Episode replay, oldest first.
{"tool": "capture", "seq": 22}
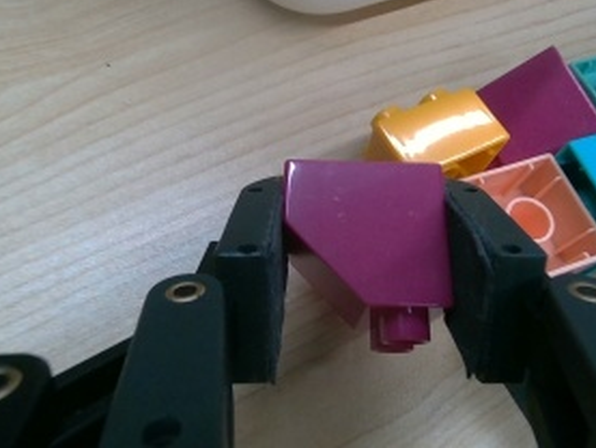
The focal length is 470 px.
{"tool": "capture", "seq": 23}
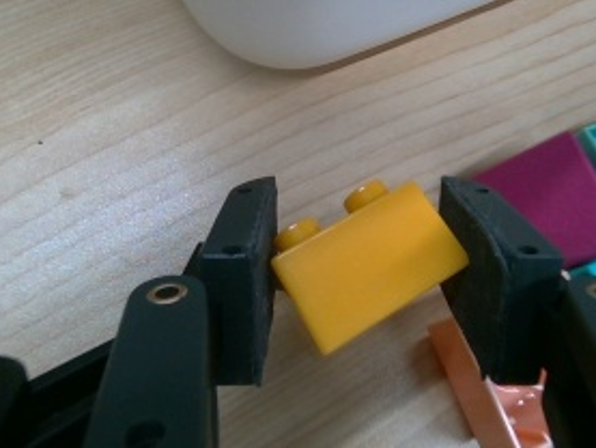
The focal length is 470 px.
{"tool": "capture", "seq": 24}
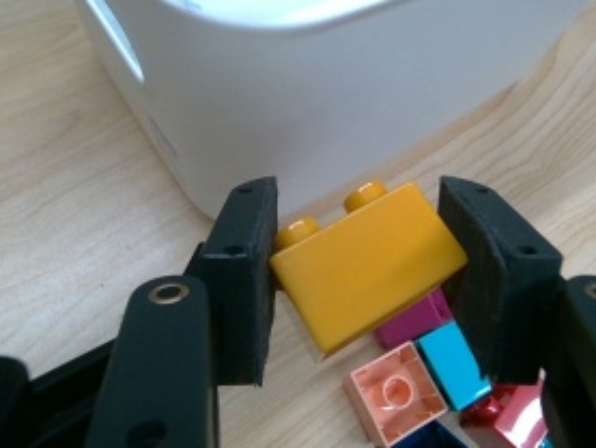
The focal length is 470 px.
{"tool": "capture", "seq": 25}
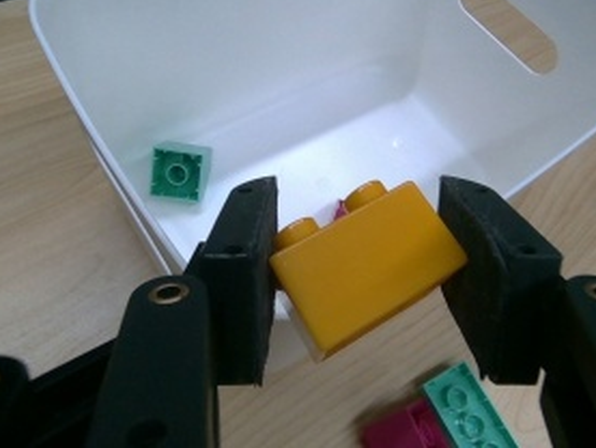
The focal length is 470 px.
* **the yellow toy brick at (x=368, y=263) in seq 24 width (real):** 2 cm
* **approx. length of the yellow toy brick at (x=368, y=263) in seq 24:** 3 cm
